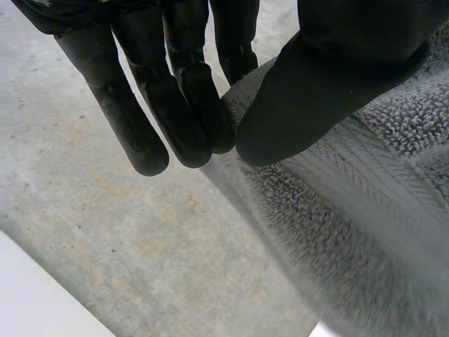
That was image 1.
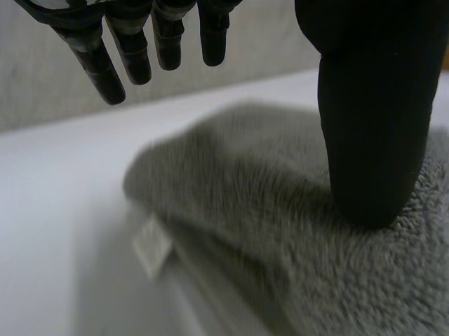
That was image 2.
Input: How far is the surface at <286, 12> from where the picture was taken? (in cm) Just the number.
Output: 70.3
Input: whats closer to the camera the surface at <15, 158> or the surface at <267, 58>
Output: surface at <15, 158>
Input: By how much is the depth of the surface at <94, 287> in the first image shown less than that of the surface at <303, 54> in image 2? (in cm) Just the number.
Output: 16.8
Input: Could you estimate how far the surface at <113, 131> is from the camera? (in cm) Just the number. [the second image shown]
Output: 59.6
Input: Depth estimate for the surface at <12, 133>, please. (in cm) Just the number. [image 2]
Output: 51.5
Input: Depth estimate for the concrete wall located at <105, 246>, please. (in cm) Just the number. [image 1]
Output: 61.7
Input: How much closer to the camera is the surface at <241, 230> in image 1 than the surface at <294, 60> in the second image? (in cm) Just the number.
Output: 10.2
